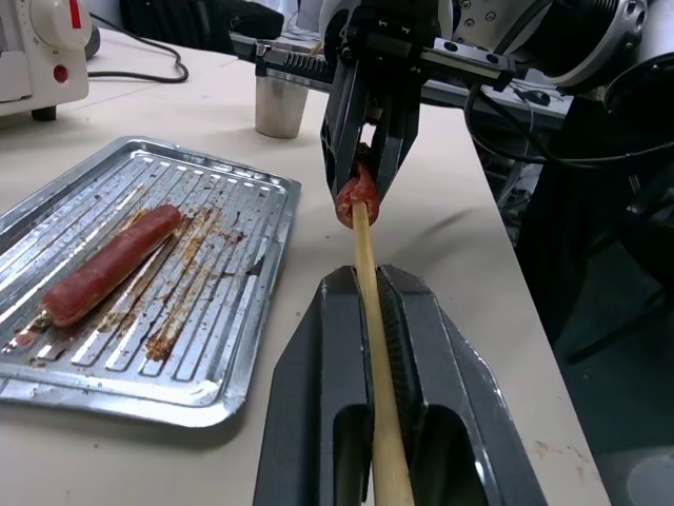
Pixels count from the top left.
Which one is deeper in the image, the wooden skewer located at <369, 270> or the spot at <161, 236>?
spot at <161, 236>

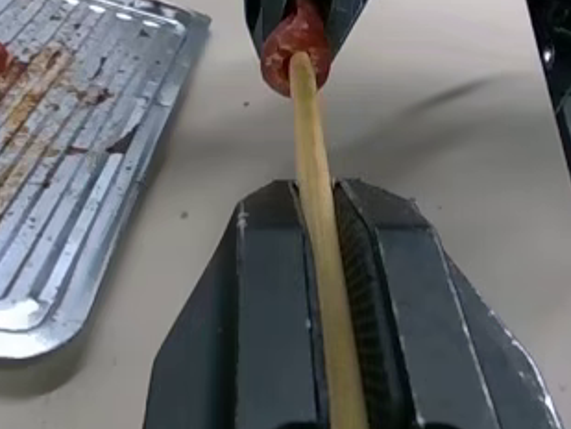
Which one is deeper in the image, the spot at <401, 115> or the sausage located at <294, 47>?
spot at <401, 115>

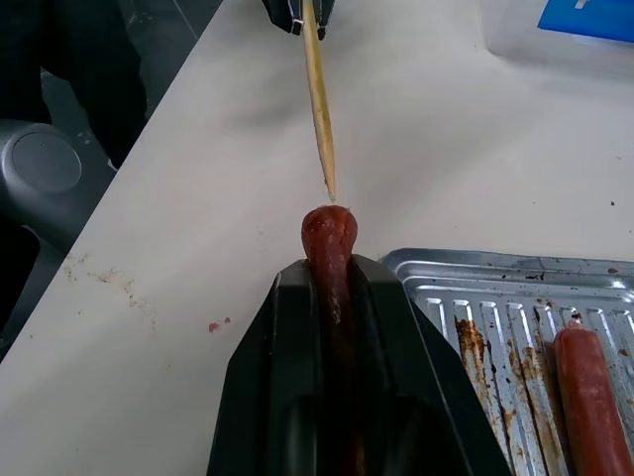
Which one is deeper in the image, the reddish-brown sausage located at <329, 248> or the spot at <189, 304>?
spot at <189, 304>

